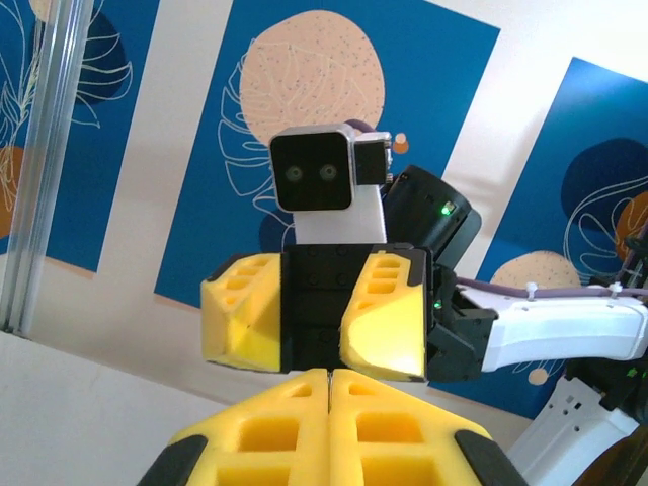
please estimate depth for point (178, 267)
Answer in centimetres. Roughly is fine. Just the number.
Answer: 72
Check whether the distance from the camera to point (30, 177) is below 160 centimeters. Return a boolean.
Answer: True
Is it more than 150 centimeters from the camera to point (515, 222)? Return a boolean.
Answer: False
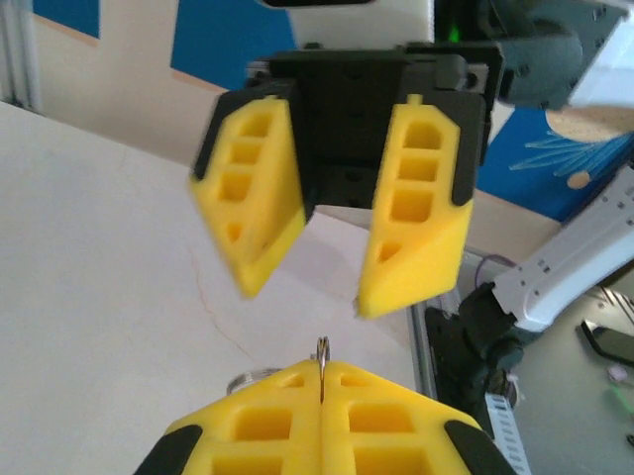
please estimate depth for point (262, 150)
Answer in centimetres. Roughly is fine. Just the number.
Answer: 12
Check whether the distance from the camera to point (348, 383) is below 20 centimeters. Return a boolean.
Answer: True
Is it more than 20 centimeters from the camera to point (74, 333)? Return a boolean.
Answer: True
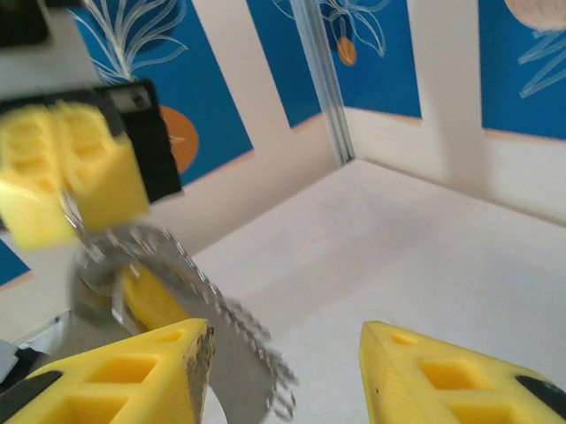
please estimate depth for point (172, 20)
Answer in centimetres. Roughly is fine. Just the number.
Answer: 66
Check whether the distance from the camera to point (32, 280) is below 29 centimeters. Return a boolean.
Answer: False
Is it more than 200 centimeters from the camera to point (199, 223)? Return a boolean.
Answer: False
